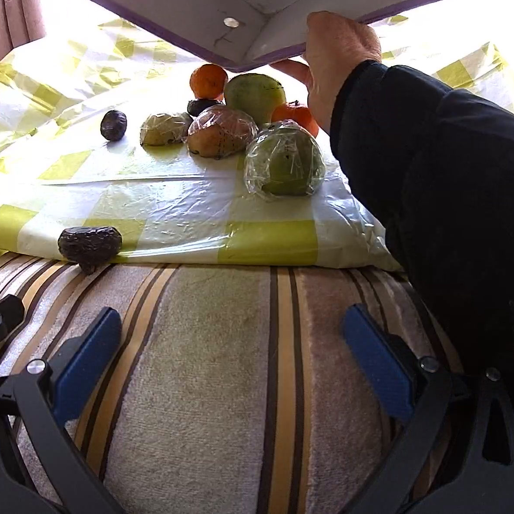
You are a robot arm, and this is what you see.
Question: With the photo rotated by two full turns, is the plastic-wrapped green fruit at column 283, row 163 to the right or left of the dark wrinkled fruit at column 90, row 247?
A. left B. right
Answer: B.

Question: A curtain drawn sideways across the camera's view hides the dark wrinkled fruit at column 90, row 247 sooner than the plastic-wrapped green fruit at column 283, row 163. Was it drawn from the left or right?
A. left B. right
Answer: A.

